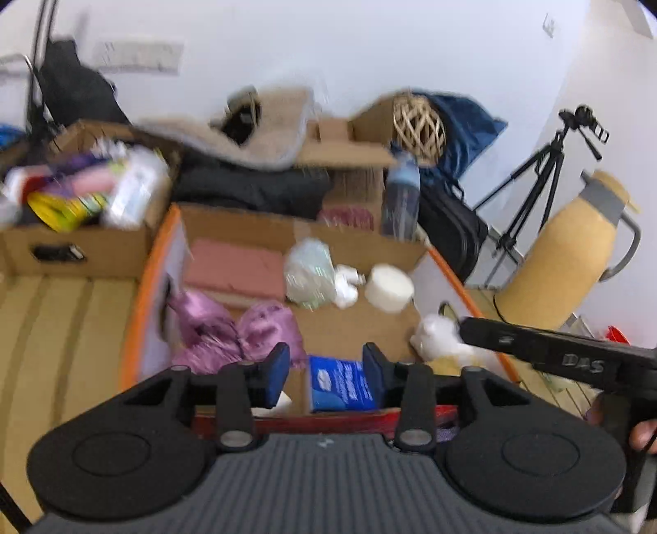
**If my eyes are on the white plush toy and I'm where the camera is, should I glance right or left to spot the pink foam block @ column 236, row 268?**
left

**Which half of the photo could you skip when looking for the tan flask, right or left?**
left

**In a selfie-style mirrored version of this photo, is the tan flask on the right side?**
no

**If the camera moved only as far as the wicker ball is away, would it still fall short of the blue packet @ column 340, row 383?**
no

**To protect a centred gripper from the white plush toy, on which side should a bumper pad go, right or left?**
right

